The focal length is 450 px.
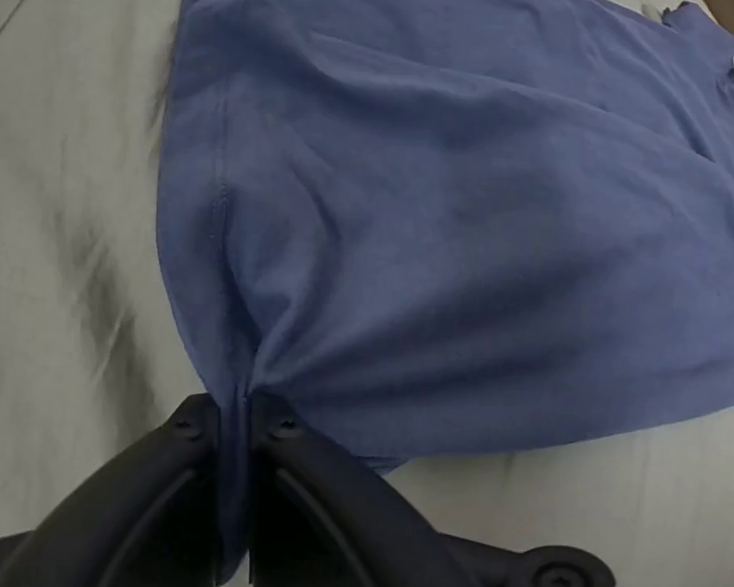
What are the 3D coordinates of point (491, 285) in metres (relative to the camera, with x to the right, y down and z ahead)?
(0.047, -0.002, 0.170)

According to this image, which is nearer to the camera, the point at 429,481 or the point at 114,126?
the point at 114,126

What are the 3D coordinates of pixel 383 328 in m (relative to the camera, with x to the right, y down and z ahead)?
(0.006, 0.011, 0.151)

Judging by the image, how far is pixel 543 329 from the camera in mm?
177

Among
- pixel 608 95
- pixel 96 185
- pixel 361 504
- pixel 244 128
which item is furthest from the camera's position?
pixel 608 95

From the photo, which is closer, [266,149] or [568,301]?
[266,149]

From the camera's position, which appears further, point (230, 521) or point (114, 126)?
point (114, 126)

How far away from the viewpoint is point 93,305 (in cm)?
12.5

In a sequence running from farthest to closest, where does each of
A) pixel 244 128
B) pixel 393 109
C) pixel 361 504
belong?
pixel 393 109 > pixel 244 128 > pixel 361 504

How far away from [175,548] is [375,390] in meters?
0.091

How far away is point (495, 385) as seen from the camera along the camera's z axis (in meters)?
0.169

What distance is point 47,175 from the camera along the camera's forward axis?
126mm

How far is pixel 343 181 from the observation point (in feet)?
0.538

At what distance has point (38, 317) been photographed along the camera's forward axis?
0.117m

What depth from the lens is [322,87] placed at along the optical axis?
0.551 ft

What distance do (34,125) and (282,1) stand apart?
12.5 cm

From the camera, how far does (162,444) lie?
82 mm

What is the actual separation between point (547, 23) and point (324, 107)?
17.9cm

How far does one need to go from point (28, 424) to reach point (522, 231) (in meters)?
0.189

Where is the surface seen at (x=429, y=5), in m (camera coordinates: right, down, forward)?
(0.042, -0.149, 0.211)

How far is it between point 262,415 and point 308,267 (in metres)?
0.060

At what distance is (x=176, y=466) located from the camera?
0.076m

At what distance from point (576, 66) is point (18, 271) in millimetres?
306
